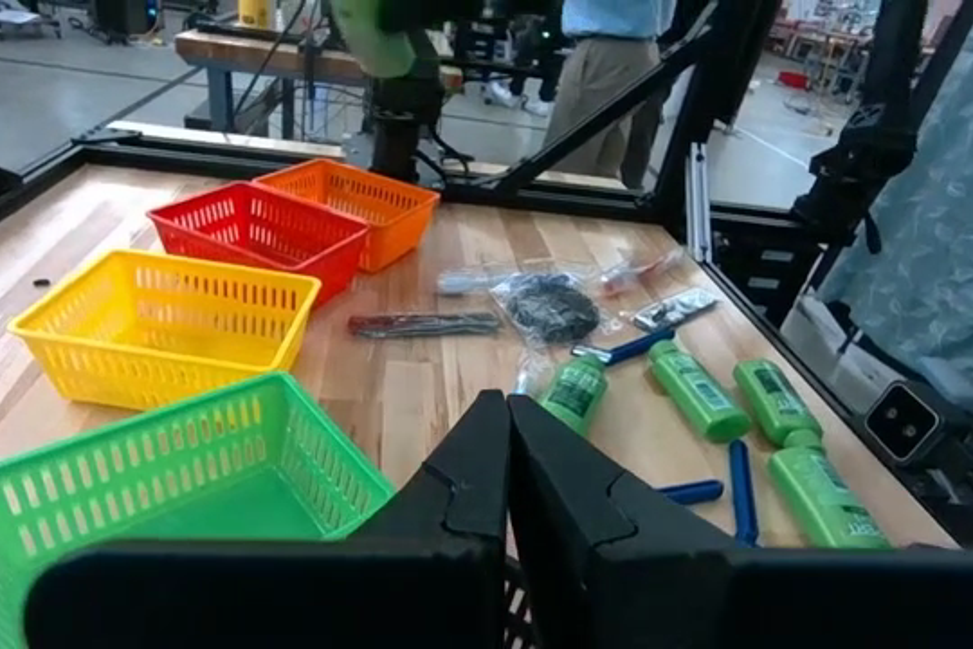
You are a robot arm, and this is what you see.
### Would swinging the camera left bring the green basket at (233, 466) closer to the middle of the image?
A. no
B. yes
B

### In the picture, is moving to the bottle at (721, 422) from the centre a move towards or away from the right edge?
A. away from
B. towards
B

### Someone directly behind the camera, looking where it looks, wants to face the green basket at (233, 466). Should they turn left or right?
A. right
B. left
B

